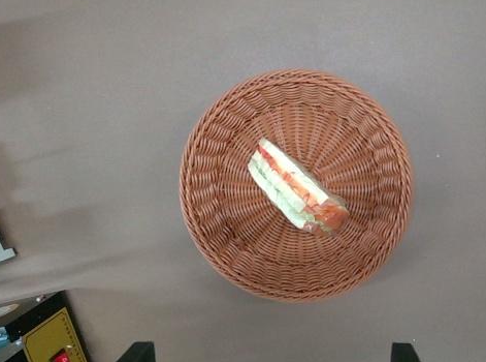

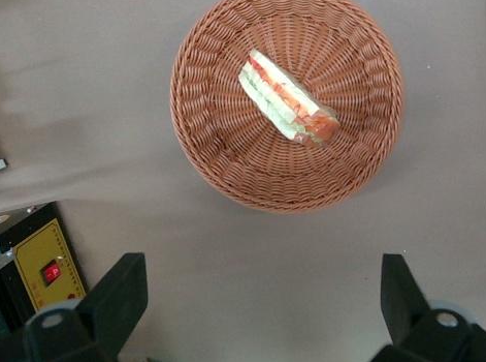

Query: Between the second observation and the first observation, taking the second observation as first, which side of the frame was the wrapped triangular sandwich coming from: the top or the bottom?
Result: the top
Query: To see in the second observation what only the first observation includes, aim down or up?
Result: up
